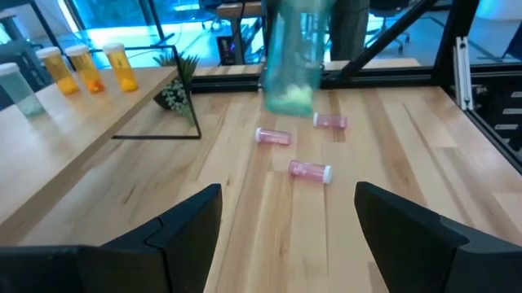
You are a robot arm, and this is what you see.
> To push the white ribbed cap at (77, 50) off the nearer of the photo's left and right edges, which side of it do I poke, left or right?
Right.
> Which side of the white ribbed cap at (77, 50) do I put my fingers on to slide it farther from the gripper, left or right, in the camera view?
Right.
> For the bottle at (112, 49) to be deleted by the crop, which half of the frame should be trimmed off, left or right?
Left.
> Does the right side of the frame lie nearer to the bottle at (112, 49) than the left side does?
No.
